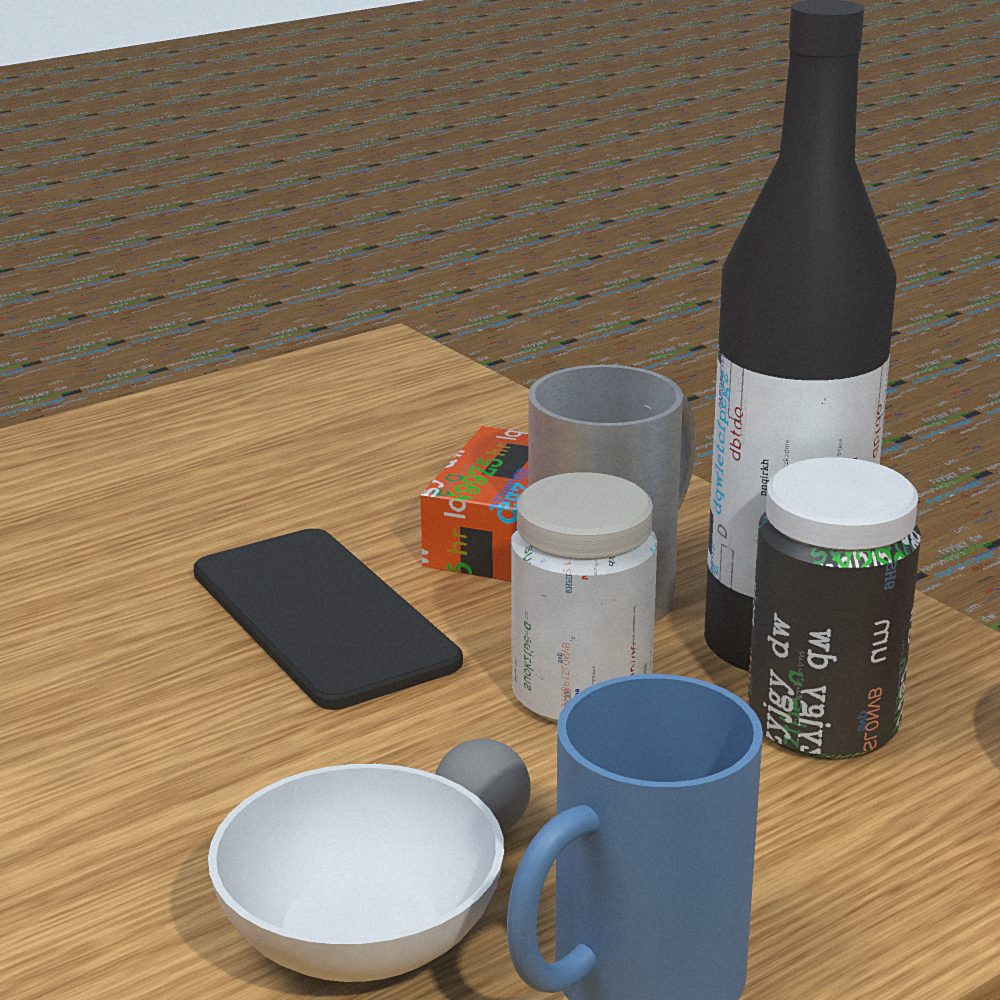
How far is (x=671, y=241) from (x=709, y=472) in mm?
1094

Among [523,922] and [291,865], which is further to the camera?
[291,865]

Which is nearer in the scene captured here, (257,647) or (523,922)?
(523,922)

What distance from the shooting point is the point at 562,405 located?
0.934 metres

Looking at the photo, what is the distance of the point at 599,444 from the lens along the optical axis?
87.4 cm

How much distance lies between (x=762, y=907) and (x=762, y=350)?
238 millimetres

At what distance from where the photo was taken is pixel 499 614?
93.6 cm

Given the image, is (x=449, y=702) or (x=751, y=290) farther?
(x=449, y=702)

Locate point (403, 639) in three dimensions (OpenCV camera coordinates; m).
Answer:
(-0.046, 0.066, 0.898)

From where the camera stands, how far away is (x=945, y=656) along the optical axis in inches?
35.34

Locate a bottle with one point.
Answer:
(797, 316)

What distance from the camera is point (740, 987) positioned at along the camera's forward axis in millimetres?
684

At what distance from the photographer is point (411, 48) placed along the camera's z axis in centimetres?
541.9

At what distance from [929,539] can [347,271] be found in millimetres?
1465

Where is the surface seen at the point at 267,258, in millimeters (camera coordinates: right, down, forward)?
(-467, -485, 3798)

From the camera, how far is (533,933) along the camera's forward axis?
63.1cm

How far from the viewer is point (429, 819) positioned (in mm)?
746

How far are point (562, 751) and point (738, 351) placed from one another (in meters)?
0.249

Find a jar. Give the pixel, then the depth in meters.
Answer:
(833, 606), 0.782 meters
